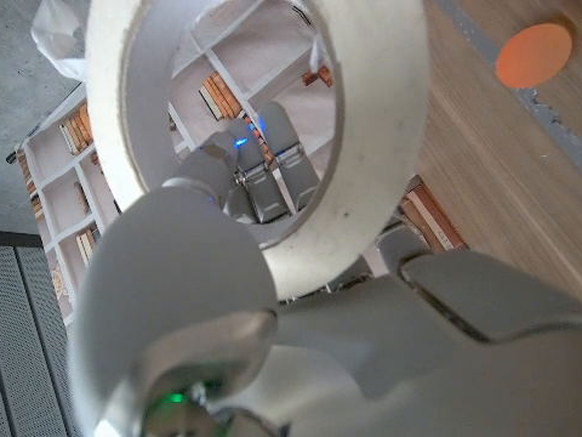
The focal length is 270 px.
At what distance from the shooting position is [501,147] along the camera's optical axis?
34.5 centimetres

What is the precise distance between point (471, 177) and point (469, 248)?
0.146 meters

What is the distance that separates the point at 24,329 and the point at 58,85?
948 millimetres

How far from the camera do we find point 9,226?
1.059m

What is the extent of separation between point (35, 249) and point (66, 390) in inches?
24.76

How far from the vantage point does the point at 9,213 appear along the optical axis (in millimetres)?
1009

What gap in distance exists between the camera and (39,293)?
1110mm

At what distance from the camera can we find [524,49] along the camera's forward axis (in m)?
0.243

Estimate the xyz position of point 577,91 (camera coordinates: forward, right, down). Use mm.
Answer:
(252, 228, -93)

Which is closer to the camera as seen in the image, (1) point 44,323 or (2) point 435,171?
(2) point 435,171

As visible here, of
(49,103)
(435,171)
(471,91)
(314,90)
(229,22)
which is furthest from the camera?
(49,103)

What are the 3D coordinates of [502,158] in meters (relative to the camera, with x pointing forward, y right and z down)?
(0.352, 0.245, -0.063)

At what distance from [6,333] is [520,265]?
1616mm

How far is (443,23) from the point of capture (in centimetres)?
33.1

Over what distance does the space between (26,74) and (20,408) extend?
1.092 meters

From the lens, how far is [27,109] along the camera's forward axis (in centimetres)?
78.5

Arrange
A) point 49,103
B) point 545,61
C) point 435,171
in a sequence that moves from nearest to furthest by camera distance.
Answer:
point 545,61
point 435,171
point 49,103

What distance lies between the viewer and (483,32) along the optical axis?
29.5 centimetres

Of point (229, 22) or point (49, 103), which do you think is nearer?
point (229, 22)

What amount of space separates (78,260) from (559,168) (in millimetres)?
853

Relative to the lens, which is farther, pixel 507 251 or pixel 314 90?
pixel 314 90

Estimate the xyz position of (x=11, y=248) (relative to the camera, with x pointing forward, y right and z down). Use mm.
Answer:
(1099, -1306, 127)

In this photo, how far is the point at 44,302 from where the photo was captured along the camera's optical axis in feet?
3.648
